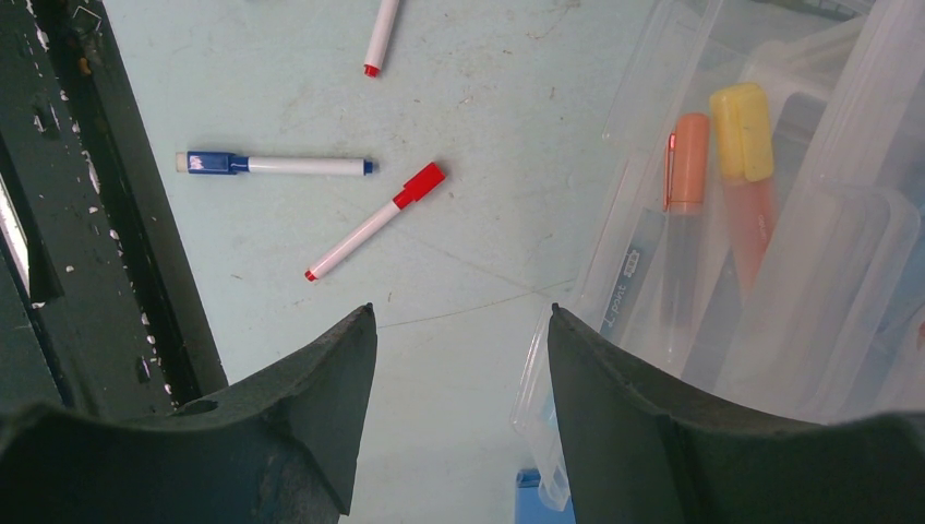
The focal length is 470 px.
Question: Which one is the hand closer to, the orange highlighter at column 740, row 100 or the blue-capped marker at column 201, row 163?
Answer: orange highlighter

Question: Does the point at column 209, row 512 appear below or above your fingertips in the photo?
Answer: below

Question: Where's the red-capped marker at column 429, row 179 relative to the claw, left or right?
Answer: left

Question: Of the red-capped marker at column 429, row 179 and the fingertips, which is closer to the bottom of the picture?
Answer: the fingertips

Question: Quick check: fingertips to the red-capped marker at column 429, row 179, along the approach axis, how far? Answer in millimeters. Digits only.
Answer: 137

